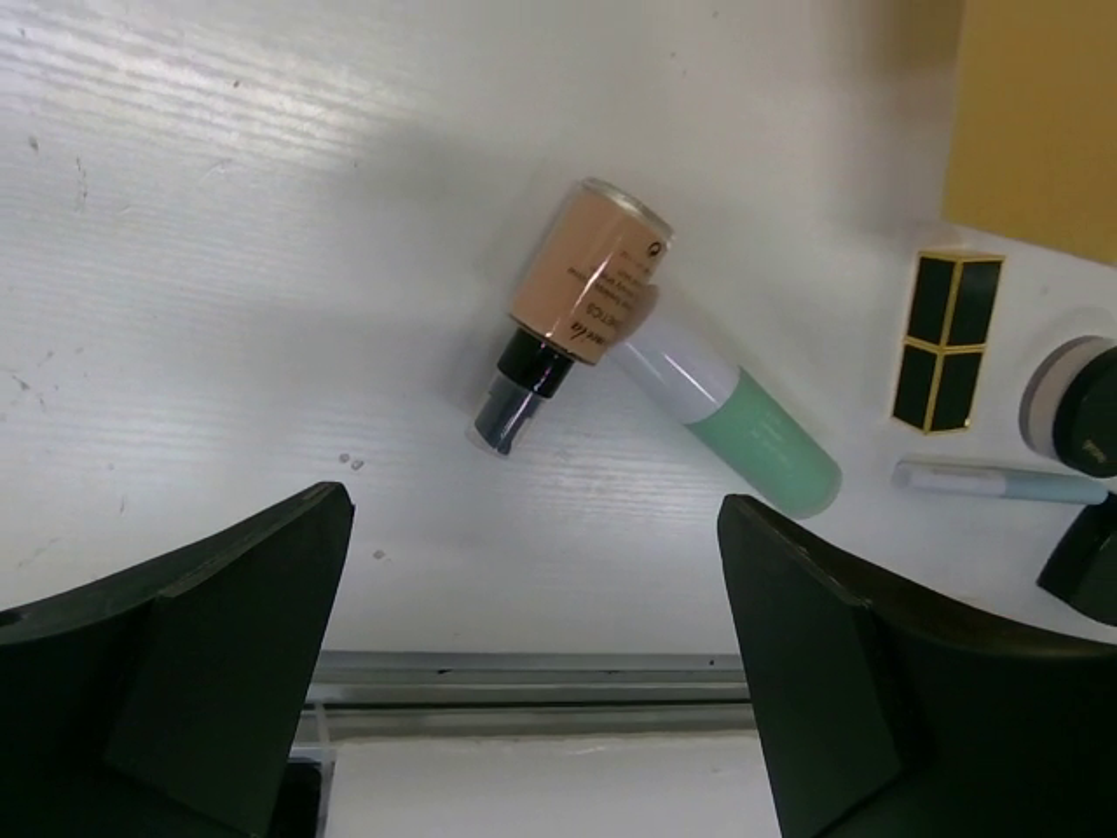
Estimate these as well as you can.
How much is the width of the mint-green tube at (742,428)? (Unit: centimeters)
3.0 centimeters, roughly.
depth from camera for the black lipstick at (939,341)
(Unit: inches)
The camera is 10.8 inches from the black lipstick at (939,341).
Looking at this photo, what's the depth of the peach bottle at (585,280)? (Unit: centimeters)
The camera is 21.6 centimeters from the peach bottle at (585,280).
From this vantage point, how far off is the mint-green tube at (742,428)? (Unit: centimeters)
Depth: 25.9 centimeters.
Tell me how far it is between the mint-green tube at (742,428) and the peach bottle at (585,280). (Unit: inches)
My estimate is 3.5 inches.
